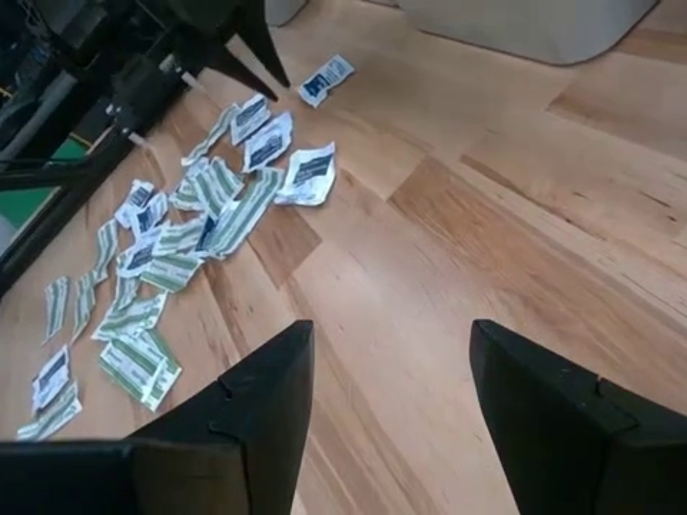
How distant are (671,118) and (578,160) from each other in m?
0.040

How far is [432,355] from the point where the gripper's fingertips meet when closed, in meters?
0.109

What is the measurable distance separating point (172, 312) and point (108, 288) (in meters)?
0.136

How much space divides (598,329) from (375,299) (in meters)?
0.109

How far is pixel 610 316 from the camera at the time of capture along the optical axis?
0.173 meters

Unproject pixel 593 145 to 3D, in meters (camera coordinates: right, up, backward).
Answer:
(0.117, 0.053, -0.213)

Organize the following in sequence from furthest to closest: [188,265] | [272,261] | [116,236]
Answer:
[116,236]
[188,265]
[272,261]

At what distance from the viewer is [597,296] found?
7.08 inches

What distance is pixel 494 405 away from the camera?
9.1 centimetres

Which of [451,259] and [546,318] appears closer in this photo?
[546,318]

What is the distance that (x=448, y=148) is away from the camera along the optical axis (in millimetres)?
271

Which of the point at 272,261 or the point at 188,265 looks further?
the point at 188,265

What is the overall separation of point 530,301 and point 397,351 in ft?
0.217

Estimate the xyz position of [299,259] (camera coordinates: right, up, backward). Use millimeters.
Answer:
(-28, -1, -304)

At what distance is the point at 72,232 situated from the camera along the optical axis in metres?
0.620

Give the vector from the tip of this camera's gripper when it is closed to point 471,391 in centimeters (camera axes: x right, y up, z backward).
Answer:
(4.1, -3.7, -8.3)

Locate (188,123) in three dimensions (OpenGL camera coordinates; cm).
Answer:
(-18.4, 15.9, -55.3)

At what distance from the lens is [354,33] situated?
0.413 metres

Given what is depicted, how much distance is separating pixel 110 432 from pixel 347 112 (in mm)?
294

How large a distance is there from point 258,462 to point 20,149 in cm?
102.4

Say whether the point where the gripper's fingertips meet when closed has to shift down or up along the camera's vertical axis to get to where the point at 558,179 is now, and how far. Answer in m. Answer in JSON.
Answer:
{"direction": "up", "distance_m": 0.056}

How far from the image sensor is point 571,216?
0.203 meters

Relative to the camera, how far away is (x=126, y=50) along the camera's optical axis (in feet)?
1.986

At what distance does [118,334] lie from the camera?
15.41 inches

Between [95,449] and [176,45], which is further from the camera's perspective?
[176,45]

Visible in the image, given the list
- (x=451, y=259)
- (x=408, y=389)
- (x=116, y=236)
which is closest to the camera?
(x=408, y=389)

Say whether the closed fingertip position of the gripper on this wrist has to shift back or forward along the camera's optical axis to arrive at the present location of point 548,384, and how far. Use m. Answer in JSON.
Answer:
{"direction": "back", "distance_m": 0.038}
